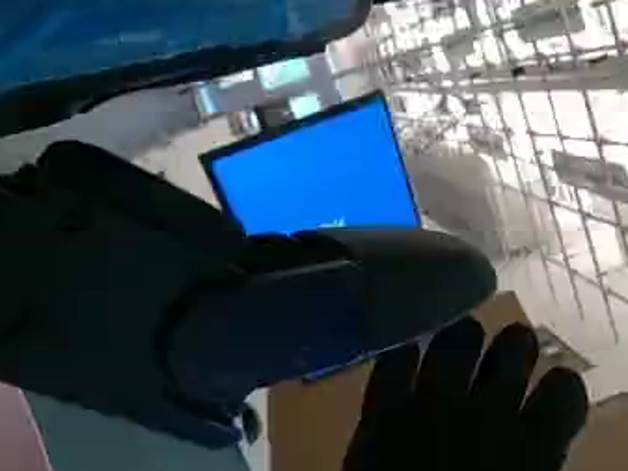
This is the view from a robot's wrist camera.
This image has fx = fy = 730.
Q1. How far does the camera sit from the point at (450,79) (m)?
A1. 6.043 m

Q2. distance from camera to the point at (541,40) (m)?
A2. 4.696 m

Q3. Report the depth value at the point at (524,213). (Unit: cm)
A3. 575.2 cm

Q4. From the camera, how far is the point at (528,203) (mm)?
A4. 5687 mm

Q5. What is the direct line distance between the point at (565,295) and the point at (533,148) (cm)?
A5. 115.8 cm

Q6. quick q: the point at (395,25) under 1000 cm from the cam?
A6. yes

